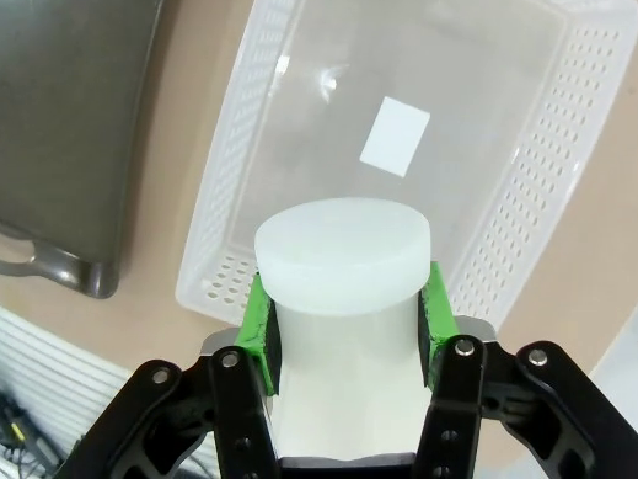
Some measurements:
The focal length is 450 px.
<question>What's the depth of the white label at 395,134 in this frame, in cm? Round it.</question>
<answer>Somewhere near 31 centimeters.</answer>
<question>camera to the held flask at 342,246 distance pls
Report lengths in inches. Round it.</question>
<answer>About 5 inches from the camera.</answer>
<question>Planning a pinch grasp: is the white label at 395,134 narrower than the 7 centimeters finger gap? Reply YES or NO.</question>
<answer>YES</answer>
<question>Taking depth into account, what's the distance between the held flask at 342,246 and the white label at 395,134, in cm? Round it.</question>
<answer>The distance is about 20 centimeters.</answer>
